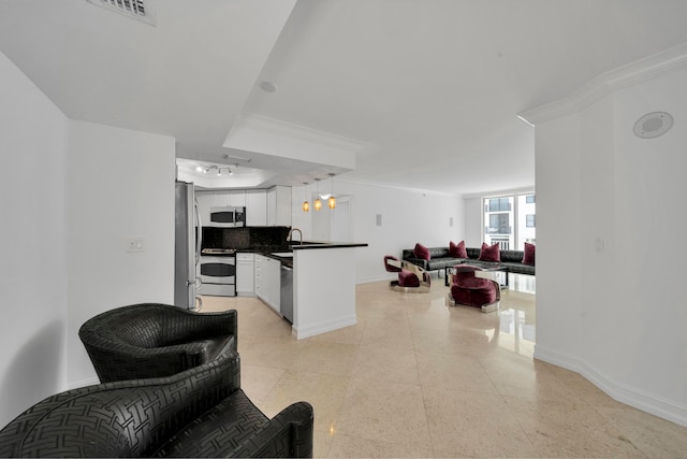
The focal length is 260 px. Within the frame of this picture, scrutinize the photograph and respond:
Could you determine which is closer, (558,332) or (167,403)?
(167,403)

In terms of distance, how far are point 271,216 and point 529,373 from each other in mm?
4741

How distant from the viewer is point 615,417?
181 centimetres

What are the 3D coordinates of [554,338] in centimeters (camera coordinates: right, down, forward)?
(204, 105, 251)

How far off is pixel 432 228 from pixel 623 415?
6563 mm

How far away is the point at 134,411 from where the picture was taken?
0.92 metres

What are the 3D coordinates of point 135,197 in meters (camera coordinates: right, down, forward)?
(-1.81, -0.28, 2.26)

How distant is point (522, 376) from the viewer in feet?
7.59

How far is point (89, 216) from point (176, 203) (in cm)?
68

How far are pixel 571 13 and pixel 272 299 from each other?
439 centimetres

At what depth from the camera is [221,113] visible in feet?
6.80

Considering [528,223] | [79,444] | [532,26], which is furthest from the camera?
[528,223]

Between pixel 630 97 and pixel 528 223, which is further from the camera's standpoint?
pixel 528 223

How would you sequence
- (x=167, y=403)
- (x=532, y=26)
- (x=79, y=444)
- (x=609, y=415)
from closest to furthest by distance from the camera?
(x=79, y=444) → (x=167, y=403) → (x=532, y=26) → (x=609, y=415)

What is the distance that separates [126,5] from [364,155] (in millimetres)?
3353

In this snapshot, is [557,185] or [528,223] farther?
[528,223]

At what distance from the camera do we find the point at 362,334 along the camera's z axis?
129 inches

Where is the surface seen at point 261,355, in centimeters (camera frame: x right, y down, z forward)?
(-87, 133, 275)

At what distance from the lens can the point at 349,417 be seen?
6.00ft

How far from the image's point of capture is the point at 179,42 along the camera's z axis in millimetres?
1275

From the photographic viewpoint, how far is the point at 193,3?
3.49ft

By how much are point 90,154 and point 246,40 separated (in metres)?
1.81

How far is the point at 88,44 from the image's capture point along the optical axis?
1.25 metres
